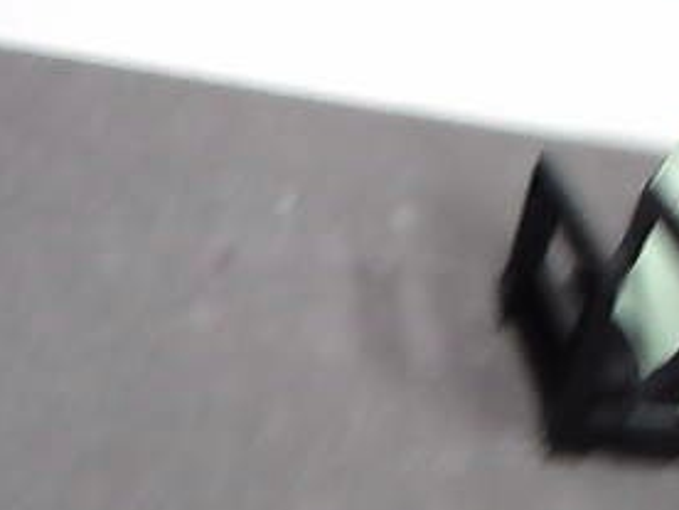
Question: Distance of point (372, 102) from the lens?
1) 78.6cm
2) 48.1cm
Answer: 1) 78.6cm

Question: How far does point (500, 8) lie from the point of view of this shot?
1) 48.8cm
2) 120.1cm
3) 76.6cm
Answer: 3) 76.6cm

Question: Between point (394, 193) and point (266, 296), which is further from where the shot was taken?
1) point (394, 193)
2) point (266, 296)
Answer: 1) point (394, 193)

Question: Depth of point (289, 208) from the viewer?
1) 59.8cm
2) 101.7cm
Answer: 1) 59.8cm

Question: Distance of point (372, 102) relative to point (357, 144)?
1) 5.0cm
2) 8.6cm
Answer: 2) 8.6cm

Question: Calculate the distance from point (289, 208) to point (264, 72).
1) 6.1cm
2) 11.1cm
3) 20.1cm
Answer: 3) 20.1cm

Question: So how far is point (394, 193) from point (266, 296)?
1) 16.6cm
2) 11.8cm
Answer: 1) 16.6cm

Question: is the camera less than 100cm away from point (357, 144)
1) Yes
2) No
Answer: 1) Yes

